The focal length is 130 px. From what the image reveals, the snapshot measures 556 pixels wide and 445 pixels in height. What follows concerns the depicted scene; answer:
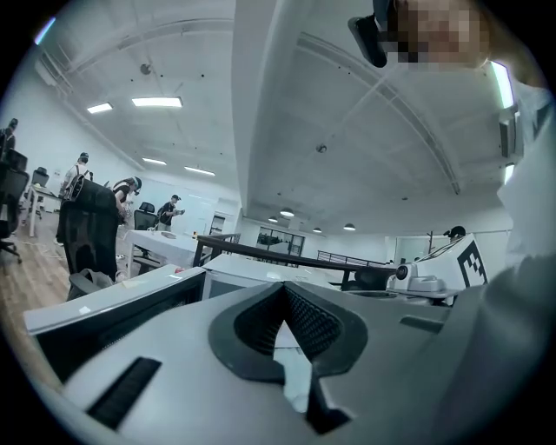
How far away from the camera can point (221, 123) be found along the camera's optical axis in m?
2.587

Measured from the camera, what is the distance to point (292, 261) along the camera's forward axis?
3.691 feet

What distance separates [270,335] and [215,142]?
14.095 feet

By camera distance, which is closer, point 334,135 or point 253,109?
point 253,109

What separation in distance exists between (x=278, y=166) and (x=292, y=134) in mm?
1147

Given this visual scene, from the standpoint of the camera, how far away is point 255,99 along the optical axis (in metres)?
0.841

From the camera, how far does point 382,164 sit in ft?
8.529

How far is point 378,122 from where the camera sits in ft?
5.698

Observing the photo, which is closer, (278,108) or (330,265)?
(330,265)

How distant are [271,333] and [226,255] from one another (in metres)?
0.538

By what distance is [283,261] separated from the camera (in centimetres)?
111.6

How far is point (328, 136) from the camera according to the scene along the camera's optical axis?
94.32 inches

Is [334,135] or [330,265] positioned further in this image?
[334,135]

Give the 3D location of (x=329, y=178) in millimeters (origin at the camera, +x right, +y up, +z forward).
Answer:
(1509, 1174, 3607)

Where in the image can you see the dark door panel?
[114,317]

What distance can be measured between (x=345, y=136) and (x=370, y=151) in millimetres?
743

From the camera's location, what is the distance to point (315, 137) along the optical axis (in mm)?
2504

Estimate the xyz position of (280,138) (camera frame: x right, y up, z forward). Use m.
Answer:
(0.041, 1.813, 2.693)
